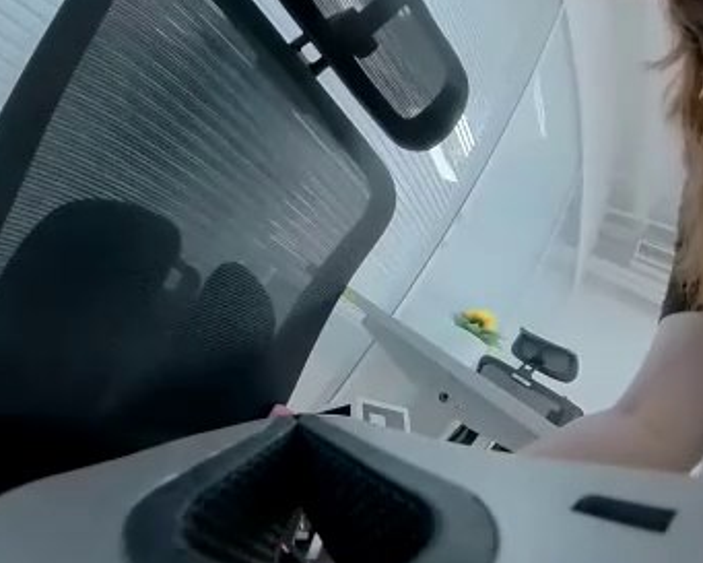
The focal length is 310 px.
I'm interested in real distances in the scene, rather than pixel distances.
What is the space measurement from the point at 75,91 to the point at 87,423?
0.331 metres

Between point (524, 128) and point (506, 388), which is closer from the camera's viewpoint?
point (524, 128)

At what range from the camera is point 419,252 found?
844 millimetres

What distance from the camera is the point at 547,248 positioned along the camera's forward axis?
5.783ft

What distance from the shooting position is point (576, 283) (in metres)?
3.126

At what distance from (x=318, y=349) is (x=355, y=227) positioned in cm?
34.5

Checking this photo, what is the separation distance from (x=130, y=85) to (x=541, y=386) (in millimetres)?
1623

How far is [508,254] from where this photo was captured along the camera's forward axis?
1.314 meters

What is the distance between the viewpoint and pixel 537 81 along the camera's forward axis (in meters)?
0.976

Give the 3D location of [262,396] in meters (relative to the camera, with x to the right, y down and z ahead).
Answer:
(-0.118, 0.162, 0.407)

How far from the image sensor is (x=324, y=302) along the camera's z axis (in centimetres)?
46.7

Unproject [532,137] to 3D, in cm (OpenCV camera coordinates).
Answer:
(72.6, -54.0, 109.2)

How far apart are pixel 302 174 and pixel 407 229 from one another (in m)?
0.420

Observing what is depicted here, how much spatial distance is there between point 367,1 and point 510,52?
791 mm

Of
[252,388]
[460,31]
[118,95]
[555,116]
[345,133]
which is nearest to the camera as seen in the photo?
[118,95]

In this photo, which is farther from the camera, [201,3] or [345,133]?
[345,133]

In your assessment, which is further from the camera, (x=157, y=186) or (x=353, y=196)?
(x=353, y=196)

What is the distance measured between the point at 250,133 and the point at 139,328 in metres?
0.256

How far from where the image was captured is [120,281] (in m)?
0.240

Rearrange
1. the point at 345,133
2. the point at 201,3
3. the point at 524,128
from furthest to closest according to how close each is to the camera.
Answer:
the point at 524,128, the point at 345,133, the point at 201,3

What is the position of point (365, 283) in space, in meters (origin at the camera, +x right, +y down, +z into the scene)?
(0.035, 0.005, 0.747)

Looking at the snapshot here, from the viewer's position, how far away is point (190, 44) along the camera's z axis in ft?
0.798

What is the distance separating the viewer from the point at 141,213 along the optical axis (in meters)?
0.243
